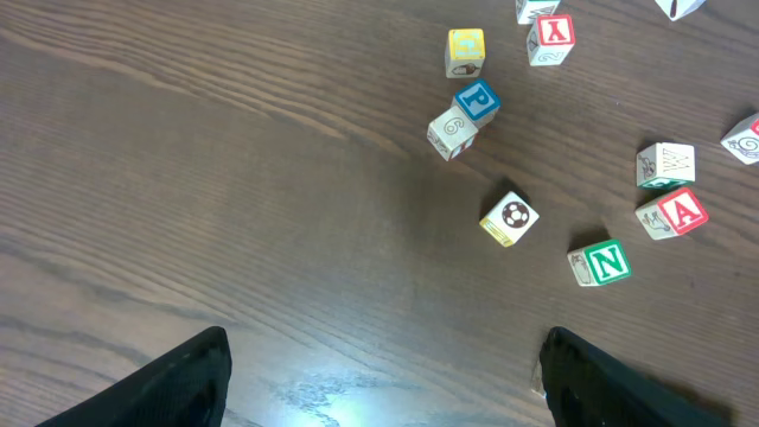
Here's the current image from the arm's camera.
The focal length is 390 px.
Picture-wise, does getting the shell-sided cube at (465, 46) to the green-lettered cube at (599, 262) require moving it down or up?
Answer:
down
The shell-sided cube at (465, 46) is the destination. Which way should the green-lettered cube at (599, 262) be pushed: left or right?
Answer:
left
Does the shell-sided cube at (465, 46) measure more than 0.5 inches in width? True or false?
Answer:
true
